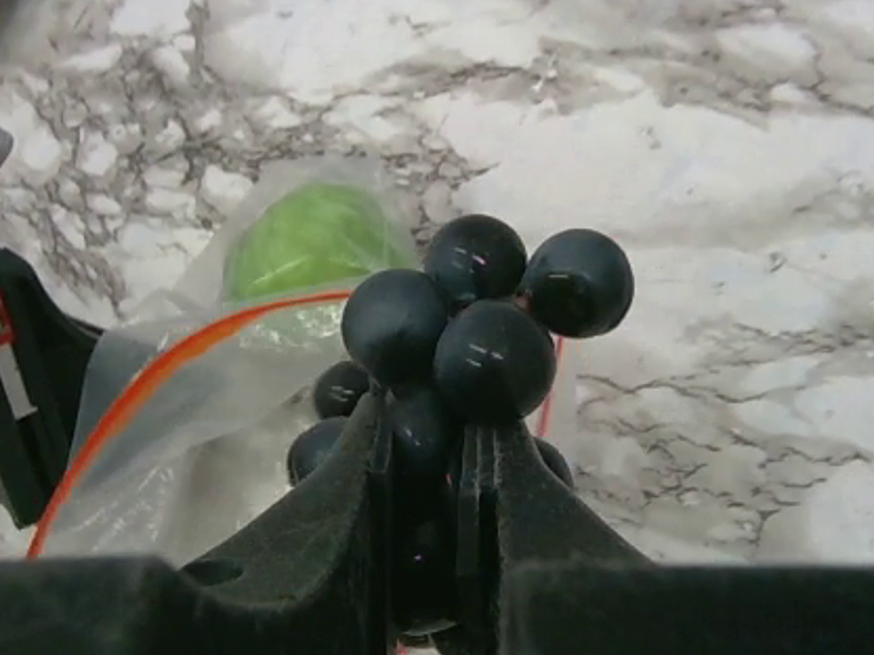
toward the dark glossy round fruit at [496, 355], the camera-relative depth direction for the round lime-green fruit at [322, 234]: closer
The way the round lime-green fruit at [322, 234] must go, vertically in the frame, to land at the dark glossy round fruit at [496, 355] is down.
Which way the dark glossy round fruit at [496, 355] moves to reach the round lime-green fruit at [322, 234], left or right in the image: left.
